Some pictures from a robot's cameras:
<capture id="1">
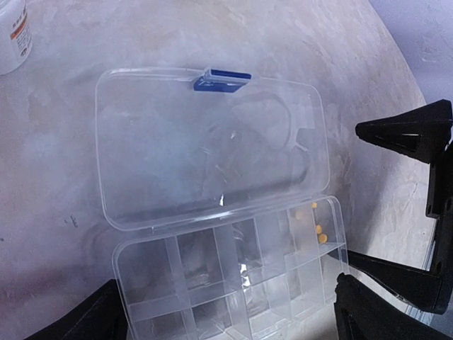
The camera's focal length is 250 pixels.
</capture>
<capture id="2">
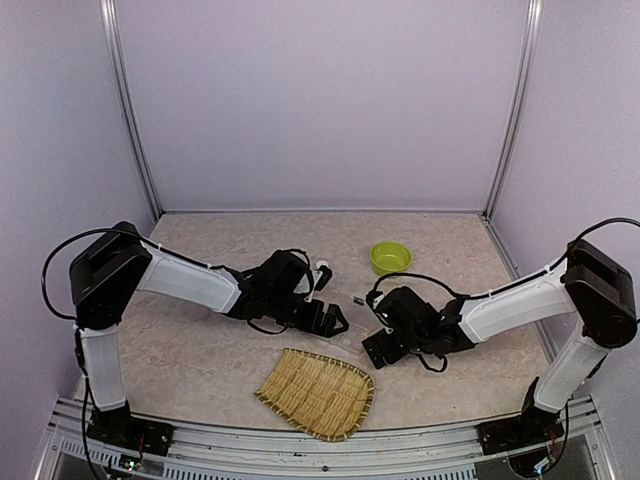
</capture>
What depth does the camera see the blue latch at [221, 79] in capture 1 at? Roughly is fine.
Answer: 13 cm
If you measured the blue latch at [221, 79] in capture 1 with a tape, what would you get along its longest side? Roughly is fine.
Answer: 3 cm
